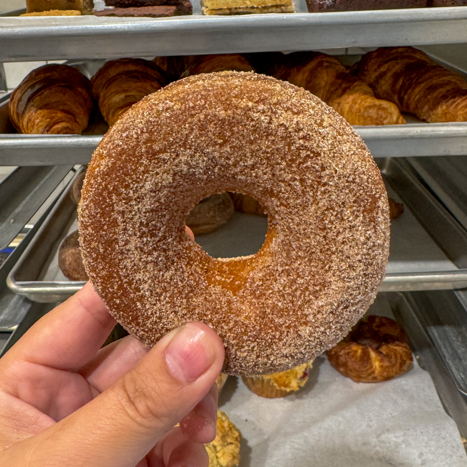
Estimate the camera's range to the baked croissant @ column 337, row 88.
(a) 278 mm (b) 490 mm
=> (b) 490 mm
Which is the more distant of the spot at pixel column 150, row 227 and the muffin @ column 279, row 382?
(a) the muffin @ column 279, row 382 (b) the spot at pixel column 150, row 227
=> (a) the muffin @ column 279, row 382
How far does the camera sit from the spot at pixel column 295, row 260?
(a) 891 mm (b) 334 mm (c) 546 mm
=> (b) 334 mm
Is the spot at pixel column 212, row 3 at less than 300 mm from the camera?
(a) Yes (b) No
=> (b) No
